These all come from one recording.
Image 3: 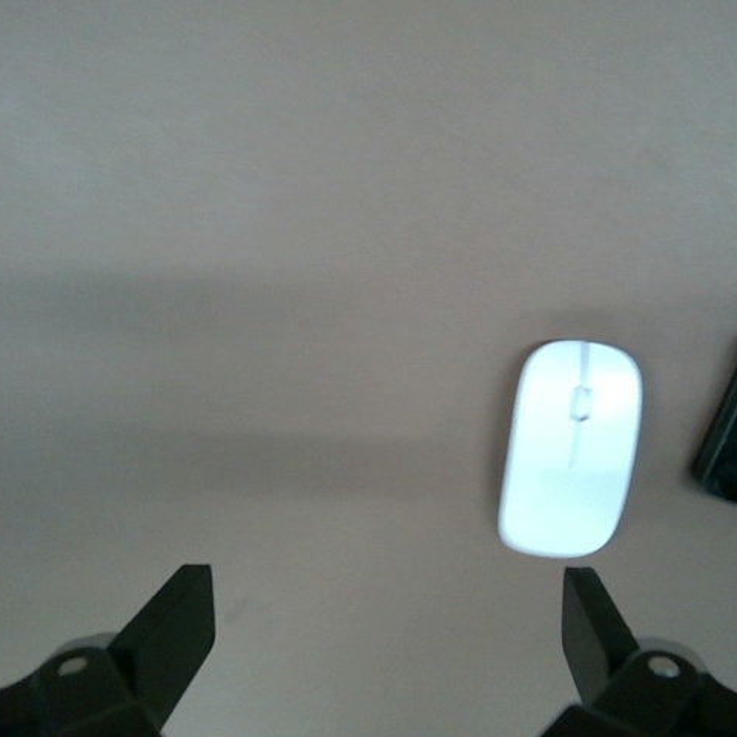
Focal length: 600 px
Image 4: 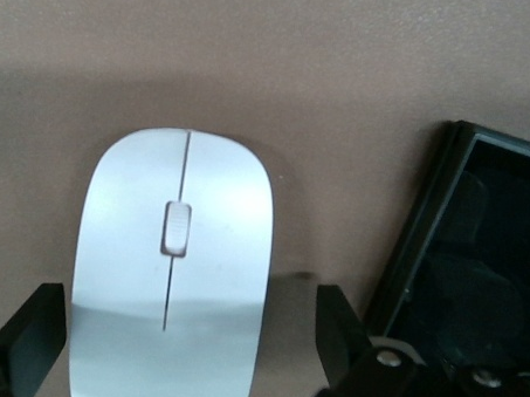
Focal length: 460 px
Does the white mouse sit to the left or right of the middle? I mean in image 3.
right
